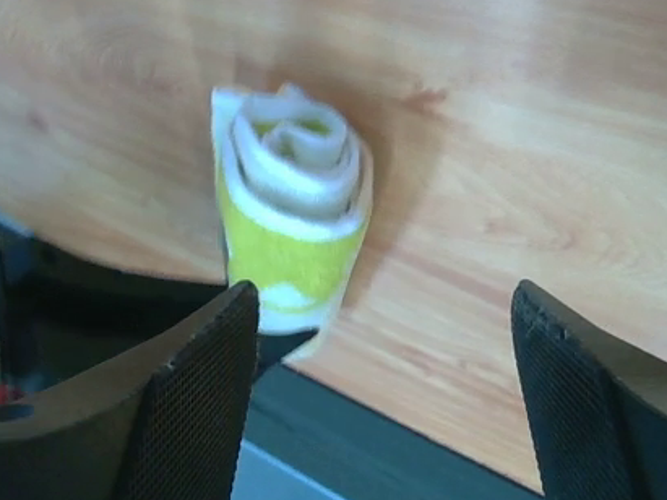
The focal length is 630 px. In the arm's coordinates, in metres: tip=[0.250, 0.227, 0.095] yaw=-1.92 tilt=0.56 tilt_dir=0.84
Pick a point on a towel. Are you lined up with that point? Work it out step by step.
Towel: pixel (294, 168)
Where the gripper would land: (512, 136)
Offset right in the picture ≈ -0.057 m
Offset up in the picture ≈ -0.008 m
Picture right, in the arm's axes = (cos(yaw), sin(yaw)) = (cos(-1.92), sin(-1.92)) = (-0.342, -0.940)
Picture up, in the arm's axes = (-sin(yaw), cos(yaw)) = (0.940, -0.342)
Move = offset right × picture right + offset up × picture up = -0.057 × (-0.342, -0.940) + (-0.008) × (0.940, -0.342) = (0.012, 0.056) m
Goal = tip + move = (0.250, 0.227) + (0.012, 0.056) = (0.262, 0.283) m
Distance to move = √(0.012² + 0.056²) = 0.057 m
Lined up (within 0.02 m)? 0.057 ≥ 0.02, so no
